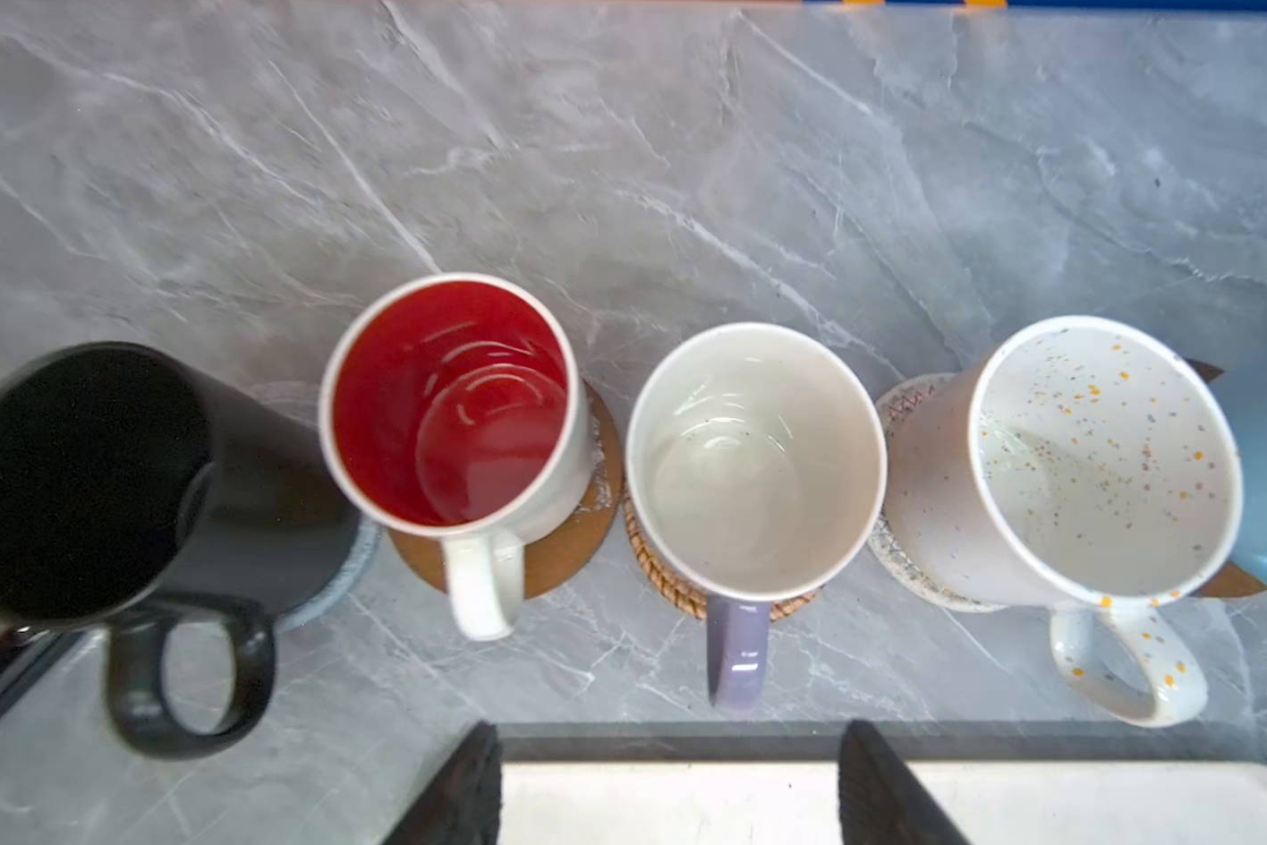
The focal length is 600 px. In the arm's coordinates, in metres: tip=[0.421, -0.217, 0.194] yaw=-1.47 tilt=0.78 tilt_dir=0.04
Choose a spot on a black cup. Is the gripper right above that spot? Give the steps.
Black cup: pixel (141, 505)
Spot straight below the gripper: (644, 674)
Error right in the image ~ -0.203 m
Error up in the image ~ 0.065 m
Image right, in the arm's axes = (cos(yaw), sin(yaw)) = (cos(-1.47), sin(-1.47)) = (0.101, -0.995)
Image up, in the arm's axes = (-sin(yaw), cos(yaw)) = (0.995, 0.101)
Move = error right * image right + error up * image up = -0.203 * (0.101, -0.995) + 0.065 * (0.995, 0.101) = (0.044, 0.209) m
New position = tip + move = (0.421, -0.217) + (0.044, 0.209) = (0.465, -0.008) m
Distance to move = sqrt(0.044**2 + 0.209**2) = 0.214 m
Lined up (within 0.02 m)? 0.214 >= 0.02, so no
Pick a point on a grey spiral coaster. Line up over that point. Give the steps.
Grey spiral coaster: pixel (893, 396)
Spot straight below the gripper: (644, 674)
Error right in the image ~ 0.123 m
Error up in the image ~ 0.119 m
Image right, in the arm's axes = (cos(yaw), sin(yaw)) = (cos(-1.47), sin(-1.47)) = (0.101, -0.995)
Image up, in the arm's axes = (-sin(yaw), cos(yaw)) = (0.995, 0.101)
Move = error right * image right + error up * image up = 0.123 * (0.101, -0.995) + 0.119 * (0.995, 0.101) = (0.131, -0.110) m
New position = tip + move = (0.421, -0.217) + (0.131, -0.110) = (0.552, -0.327) m
Distance to move = sqrt(0.131**2 + (-0.110)**2) = 0.171 m
Already lined up (within 0.02 m)? 0.171 >= 0.02, so no
